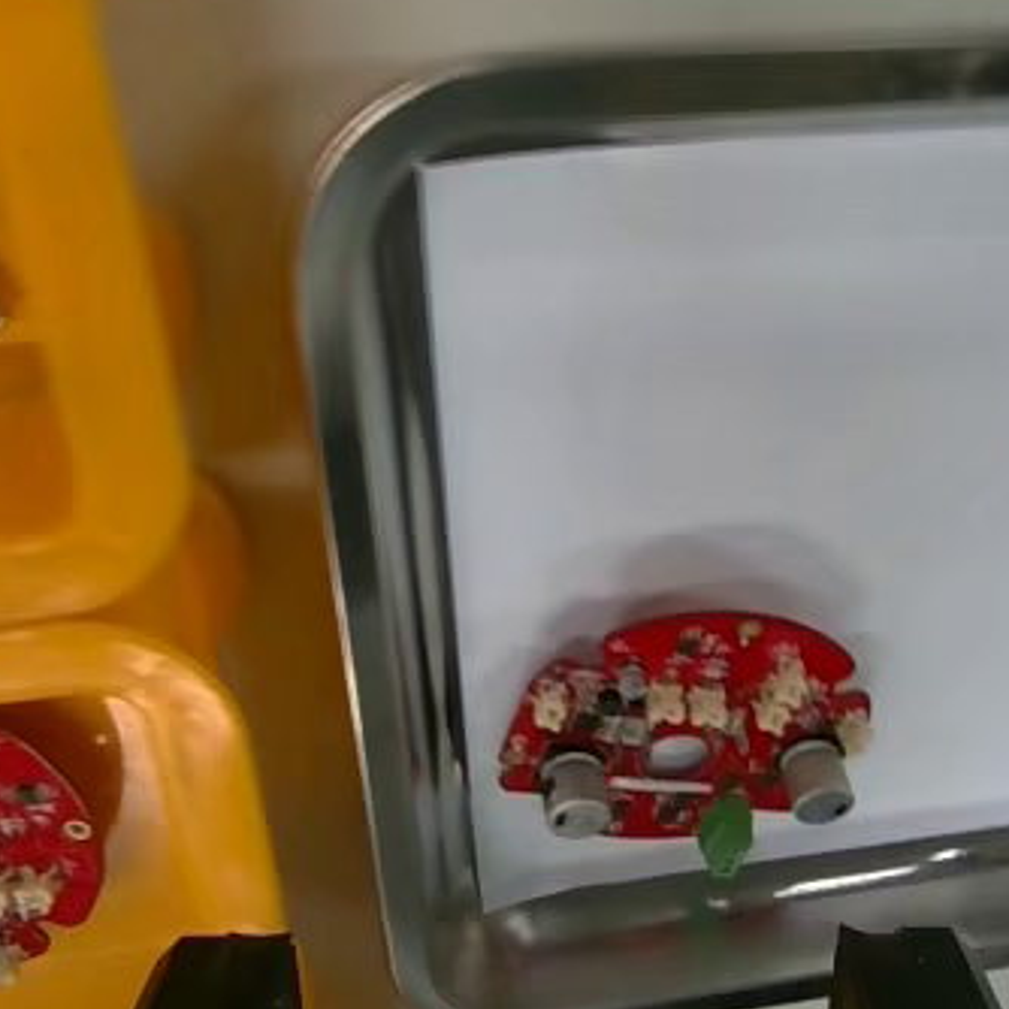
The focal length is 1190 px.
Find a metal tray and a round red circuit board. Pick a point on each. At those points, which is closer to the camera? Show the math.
Metal tray: pixel (361, 288), depth ≈ 21.9 cm
Round red circuit board: pixel (678, 717), depth ≈ 28.8 cm
Compare the depths: 21.9 < 28.8
Closer to the camera: metal tray
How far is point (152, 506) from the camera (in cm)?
18.2
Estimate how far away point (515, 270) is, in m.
0.244
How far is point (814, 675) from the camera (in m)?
0.291
